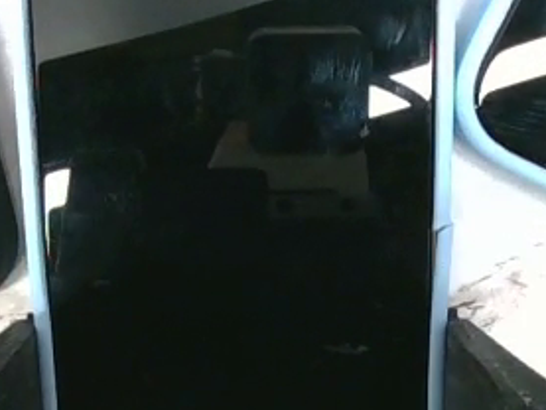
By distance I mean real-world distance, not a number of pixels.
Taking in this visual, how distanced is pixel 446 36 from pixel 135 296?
70 millimetres

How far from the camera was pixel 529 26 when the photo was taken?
13.3 cm

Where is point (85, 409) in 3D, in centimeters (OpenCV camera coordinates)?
(-3.5, 3.8, 14.2)

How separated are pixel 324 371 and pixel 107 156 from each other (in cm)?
5.5

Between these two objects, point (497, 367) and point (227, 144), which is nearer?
point (497, 367)

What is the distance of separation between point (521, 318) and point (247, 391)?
0.182ft

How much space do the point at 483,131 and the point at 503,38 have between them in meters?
0.016

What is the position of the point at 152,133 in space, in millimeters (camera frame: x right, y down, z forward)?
(-21, -12, 134)

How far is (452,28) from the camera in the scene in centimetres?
13.2

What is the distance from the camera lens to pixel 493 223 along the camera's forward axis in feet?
0.484

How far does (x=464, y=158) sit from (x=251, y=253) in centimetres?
4.4

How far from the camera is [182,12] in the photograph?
0.428 feet

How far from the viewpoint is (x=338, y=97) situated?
132 mm

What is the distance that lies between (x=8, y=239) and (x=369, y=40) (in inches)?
2.95

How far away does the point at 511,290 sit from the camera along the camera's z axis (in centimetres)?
15.0

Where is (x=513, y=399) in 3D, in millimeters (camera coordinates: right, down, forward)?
(31, 25, 100)

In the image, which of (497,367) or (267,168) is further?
(267,168)

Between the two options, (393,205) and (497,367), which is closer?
(497,367)

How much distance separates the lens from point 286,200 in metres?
0.135

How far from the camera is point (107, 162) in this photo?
135 millimetres

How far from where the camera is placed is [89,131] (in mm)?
134
